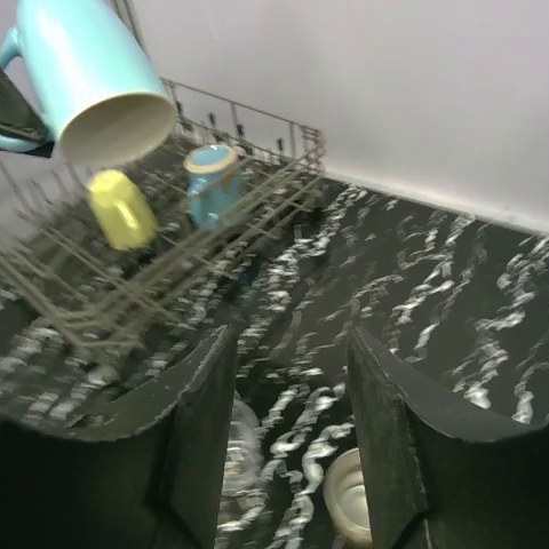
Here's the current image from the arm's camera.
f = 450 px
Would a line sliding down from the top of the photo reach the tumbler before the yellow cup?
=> No
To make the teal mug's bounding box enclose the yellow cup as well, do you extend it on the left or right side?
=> Left
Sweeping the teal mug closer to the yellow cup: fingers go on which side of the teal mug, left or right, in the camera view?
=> Right
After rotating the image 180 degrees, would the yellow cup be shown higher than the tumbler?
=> No
